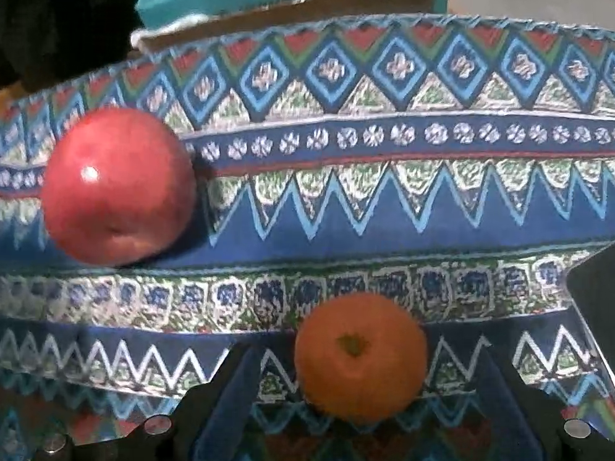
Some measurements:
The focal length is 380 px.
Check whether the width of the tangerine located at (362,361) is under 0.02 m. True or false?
false

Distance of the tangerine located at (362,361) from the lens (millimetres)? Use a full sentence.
The camera sees the tangerine located at (362,361) at a depth of 109 mm.

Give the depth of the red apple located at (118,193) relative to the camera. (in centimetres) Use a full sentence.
From where the picture was taken, the red apple located at (118,193) is about 11.4 cm away.

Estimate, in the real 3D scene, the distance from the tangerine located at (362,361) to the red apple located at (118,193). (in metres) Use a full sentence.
The vector from the tangerine located at (362,361) to the red apple located at (118,193) has a length of 0.102 m.

